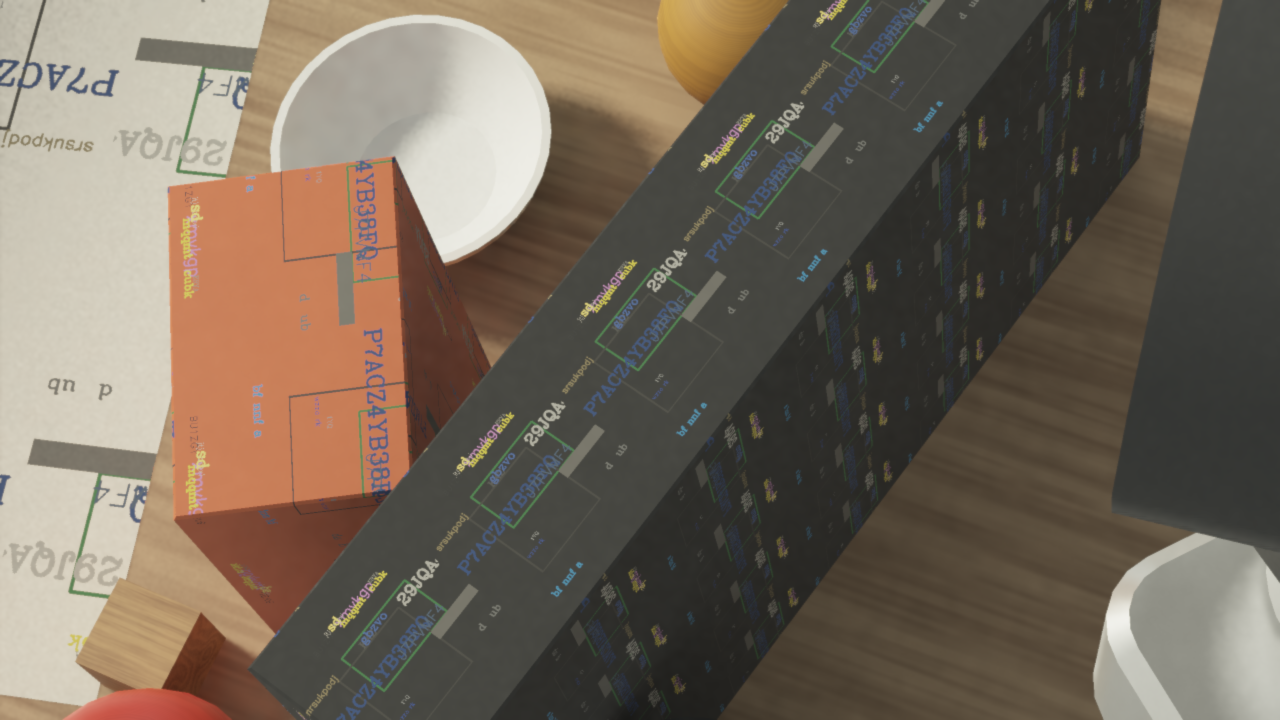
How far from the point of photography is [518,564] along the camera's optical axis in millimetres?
621

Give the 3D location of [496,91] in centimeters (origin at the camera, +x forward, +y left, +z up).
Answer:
(87.6, 4.9, 9.1)

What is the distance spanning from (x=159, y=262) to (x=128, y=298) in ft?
0.05

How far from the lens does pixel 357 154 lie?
0.88 metres

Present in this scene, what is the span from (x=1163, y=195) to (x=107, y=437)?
0.36 m

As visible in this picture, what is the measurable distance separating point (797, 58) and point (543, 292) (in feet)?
0.71

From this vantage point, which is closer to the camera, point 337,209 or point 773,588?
point 337,209

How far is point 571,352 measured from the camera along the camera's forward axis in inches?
25.22

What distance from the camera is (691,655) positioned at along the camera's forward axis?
28.66 inches

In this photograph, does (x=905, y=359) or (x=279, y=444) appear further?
(x=905, y=359)

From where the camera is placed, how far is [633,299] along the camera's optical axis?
0.64 meters

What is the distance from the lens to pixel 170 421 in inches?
33.83

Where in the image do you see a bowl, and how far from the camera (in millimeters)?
[428, 118], 886 millimeters

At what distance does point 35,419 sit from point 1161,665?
497mm

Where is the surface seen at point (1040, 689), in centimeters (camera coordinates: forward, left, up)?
(79.1, -12.3, -10.1)

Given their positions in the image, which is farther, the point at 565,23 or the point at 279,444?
the point at 565,23

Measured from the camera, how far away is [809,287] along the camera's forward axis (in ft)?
2.10

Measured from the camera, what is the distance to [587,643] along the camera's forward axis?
2.088ft
